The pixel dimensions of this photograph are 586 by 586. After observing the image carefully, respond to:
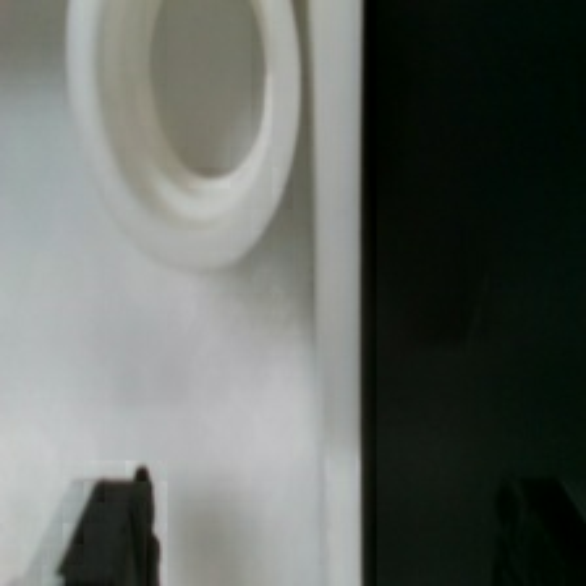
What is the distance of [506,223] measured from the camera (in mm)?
92

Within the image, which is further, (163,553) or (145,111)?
(163,553)

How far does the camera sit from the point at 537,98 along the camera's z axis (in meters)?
0.087

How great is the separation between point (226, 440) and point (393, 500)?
43 mm

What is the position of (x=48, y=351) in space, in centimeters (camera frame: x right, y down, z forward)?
(-5.5, 0.8, 9.1)

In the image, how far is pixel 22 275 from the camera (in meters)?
0.087

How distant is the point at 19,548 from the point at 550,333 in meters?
0.132

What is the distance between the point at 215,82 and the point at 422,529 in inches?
3.15

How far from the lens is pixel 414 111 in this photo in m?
0.086

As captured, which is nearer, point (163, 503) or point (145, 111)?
point (145, 111)

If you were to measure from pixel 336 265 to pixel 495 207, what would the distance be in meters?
0.048

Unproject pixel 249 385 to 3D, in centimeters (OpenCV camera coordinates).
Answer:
(-1.1, 1.3, 9.5)

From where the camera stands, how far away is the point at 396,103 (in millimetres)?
85

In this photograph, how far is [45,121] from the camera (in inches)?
3.19

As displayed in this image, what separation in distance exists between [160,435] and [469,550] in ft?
0.264

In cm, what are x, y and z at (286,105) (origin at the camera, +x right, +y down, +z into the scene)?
(-0.2, -1.5, 6.1)

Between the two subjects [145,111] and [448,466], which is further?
[448,466]

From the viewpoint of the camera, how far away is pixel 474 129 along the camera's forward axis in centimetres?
8.7

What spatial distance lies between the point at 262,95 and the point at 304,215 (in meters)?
0.017

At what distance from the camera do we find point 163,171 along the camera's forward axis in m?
0.077

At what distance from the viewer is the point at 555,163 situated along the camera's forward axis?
9.0 cm
